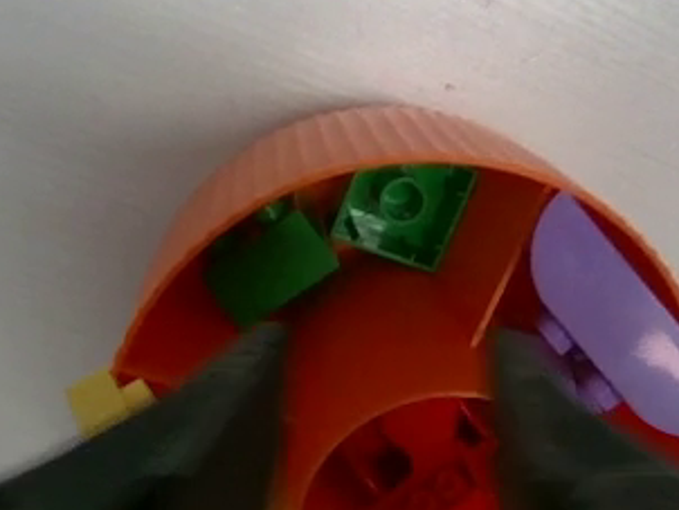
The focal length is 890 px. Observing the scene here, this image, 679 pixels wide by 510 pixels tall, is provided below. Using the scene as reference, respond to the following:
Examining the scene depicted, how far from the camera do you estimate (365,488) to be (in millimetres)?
222

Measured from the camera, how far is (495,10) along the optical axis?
272 mm

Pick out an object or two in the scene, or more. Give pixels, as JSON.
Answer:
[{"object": "yellow flat brick", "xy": [109, 401]}]

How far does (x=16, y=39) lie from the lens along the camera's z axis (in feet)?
0.867

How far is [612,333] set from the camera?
186 mm

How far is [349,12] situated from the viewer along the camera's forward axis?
0.883 feet

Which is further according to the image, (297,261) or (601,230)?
(297,261)

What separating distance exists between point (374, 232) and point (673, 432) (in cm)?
10.4

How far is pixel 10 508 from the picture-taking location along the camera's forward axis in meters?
0.075

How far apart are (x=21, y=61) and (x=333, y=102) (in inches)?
3.65

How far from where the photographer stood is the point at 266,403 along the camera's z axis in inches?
5.44

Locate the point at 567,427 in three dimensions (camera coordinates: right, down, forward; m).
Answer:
(0.025, 0.019, 0.096)

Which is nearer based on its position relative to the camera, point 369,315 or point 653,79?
point 369,315

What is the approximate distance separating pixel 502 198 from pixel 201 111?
104mm

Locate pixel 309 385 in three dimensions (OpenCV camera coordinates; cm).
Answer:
(-0.7, 3.0, 20.6)

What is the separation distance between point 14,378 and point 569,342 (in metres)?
0.191

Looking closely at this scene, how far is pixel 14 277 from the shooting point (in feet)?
0.945

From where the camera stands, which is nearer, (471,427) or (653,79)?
(471,427)
